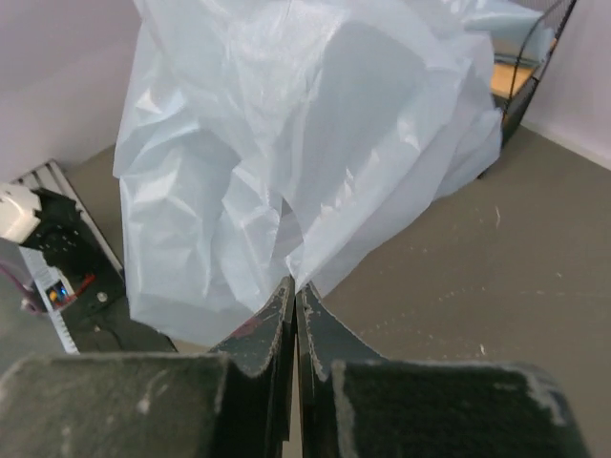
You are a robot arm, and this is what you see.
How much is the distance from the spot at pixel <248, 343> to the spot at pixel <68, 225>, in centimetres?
55.2 cm
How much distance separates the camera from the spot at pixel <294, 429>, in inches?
3.5 in
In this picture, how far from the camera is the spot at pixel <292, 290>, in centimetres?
12.5 cm
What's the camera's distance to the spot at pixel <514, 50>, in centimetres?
48.9 cm
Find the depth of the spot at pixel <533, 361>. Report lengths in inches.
18.6 in
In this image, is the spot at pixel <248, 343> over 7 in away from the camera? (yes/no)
no
